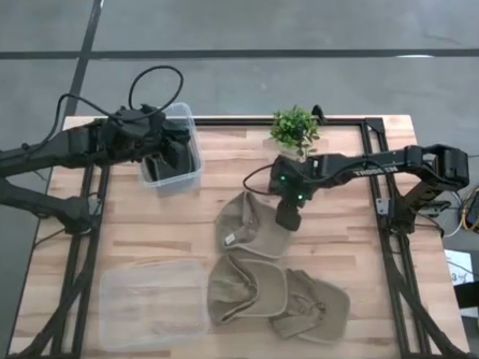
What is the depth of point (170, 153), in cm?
71.8
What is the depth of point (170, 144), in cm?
71.9
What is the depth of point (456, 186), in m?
0.670
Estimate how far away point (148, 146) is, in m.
0.728
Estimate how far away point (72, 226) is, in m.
0.907
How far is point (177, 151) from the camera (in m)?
0.705
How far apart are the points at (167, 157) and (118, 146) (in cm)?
11.2
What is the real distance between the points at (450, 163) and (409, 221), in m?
0.265
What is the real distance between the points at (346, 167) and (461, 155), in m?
0.219
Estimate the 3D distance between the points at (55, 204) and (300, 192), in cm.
62.1
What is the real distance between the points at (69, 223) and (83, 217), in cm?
3.7
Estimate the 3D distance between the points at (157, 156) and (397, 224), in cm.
64.7
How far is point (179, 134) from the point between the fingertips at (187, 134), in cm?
1.8
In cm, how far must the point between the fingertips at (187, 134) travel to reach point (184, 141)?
3.6
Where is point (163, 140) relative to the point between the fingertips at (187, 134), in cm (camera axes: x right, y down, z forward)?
-4.2, 2.0, -8.1
